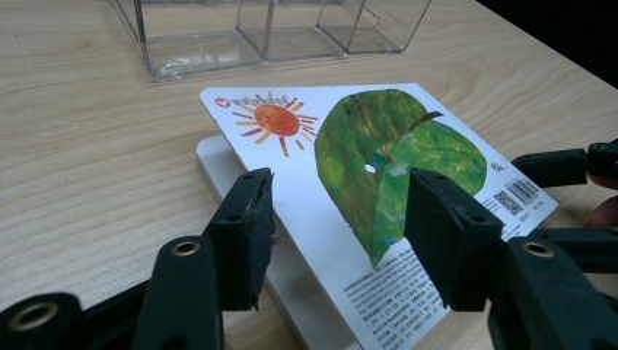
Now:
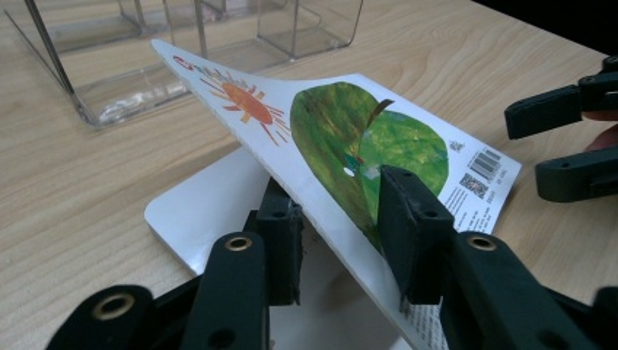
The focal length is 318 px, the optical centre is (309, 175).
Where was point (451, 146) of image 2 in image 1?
[491, 165]
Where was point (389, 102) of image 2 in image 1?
[438, 114]
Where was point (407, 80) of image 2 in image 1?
[452, 97]
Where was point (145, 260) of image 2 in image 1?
[182, 209]
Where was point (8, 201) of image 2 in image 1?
[68, 128]
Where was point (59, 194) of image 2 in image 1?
[113, 132]
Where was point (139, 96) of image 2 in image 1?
[194, 59]
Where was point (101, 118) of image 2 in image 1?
[161, 71]
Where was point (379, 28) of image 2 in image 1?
[433, 42]
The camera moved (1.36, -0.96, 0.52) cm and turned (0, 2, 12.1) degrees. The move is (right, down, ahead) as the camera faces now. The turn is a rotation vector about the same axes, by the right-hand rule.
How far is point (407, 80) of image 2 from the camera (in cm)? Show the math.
Same point in image 1: (452, 97)
Lens distortion: small
Without the rotation = (452, 97) rotated by (0, -2, -12.1) degrees = (420, 71)
Disparity in x = 420 - 407 = 13 px
Pixels from centre = 420 - 309 = 111 px
Depth = (focal length * move right - pixels from centre * move ahead) / disparity = (318 * 1.36 - 111 * 0.52) / 13 = (432.48 - 57.72) / 13 = 374.76 / 13 = 28.8 cm
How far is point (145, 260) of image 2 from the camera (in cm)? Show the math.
Same point in image 1: (182, 209)
Lens distortion: small
Without the rotation = (182, 209) rotated by (0, -2, -12.1) degrees = (179, 237)
Disparity in x = 179 - 145 = 34 px
Pixels from centre = 179 - 309 = -130 px
Depth = (focal length * move right - pixels from centre * move ahead) / disparity = (318 * 1.36 - (-130) * 0.52) / 34 = (432.48 - (-67.6)) / 34 = 500.08 / 34 = 14.7 cm
